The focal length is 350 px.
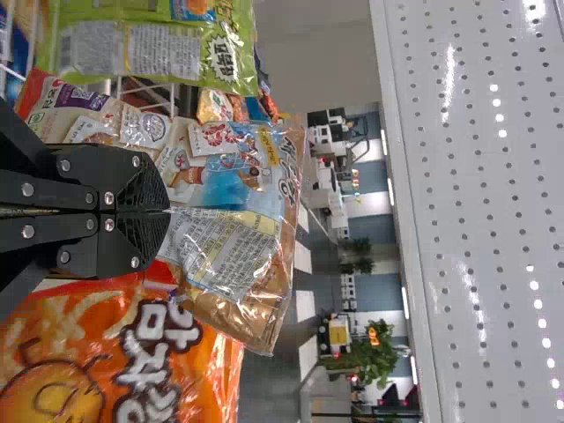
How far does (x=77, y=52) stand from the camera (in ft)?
1.163

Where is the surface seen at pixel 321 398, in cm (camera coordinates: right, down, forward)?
(57.0, 307.2, 558.2)

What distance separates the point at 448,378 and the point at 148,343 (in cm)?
26.5

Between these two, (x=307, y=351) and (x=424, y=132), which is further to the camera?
(x=307, y=351)

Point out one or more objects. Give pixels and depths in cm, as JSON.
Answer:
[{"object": "perforated white panel", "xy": [485, 211], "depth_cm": 32.3}]

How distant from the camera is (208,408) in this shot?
30.9 centimetres

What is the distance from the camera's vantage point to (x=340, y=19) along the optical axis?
5.648ft

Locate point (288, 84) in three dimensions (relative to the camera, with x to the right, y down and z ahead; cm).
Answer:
(1.6, -77.5, 214.0)

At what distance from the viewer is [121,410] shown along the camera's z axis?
0.286 meters

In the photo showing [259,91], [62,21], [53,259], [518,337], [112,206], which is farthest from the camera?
[259,91]

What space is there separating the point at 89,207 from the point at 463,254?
12.23 inches

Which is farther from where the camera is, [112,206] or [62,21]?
[62,21]

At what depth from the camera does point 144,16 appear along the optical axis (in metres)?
0.367

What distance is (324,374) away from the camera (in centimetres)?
625.6

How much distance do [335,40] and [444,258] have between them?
1794mm

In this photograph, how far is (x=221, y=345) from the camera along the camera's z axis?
33.0 cm

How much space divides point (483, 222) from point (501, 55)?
174 mm

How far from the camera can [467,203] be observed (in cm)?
32.8
